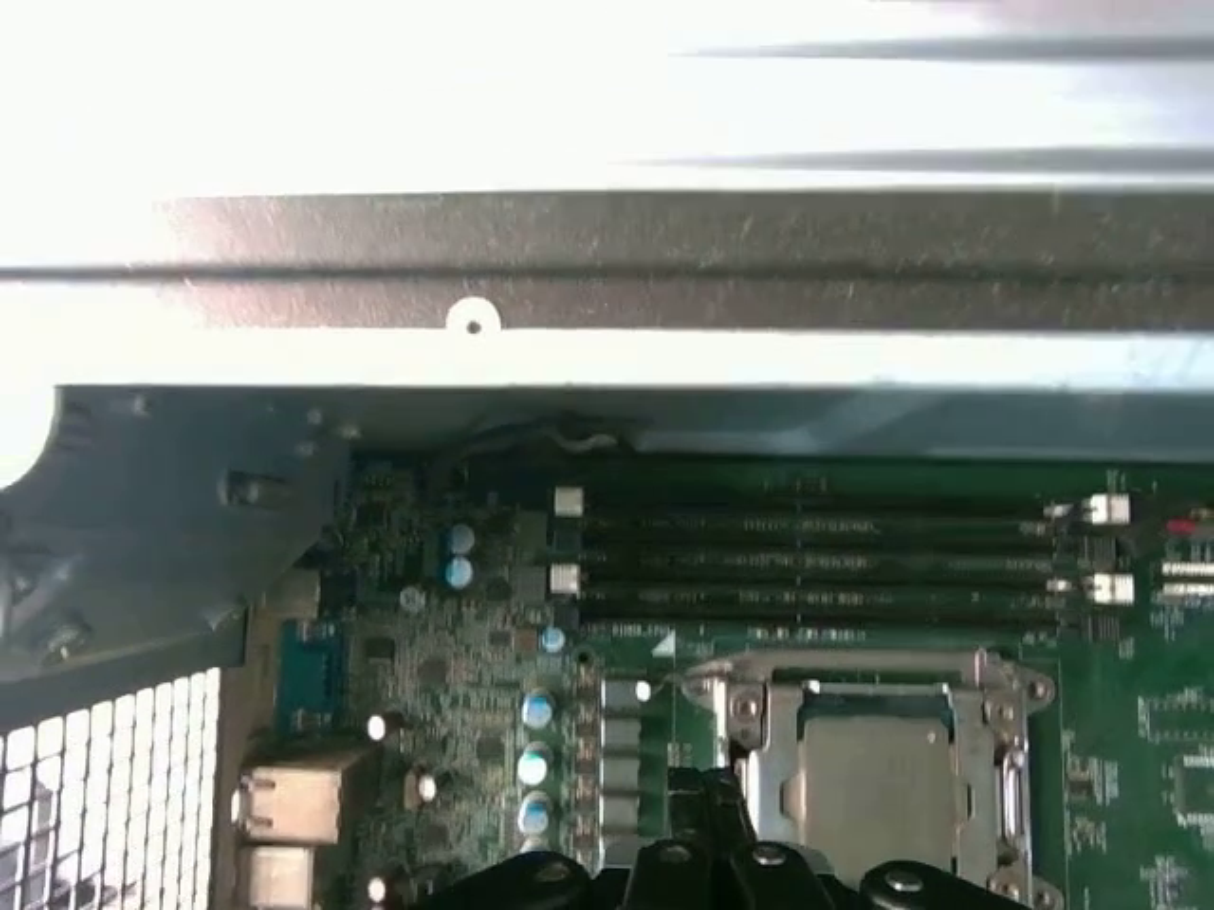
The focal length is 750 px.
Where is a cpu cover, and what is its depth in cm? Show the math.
Pixel: (759, 761)
Endpoints: (729, 747), (1027, 777)
Size in the image = sqrt((1027 - 729)**2 + (777 - 747)**2) = 300 px
Real size ~ 7.9 cm
Depth = focal length * real size / size in the image = 750 * 7.9 / 300 = 19.8 cm
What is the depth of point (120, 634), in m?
0.123
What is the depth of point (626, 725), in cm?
20.6
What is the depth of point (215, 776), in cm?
18.1
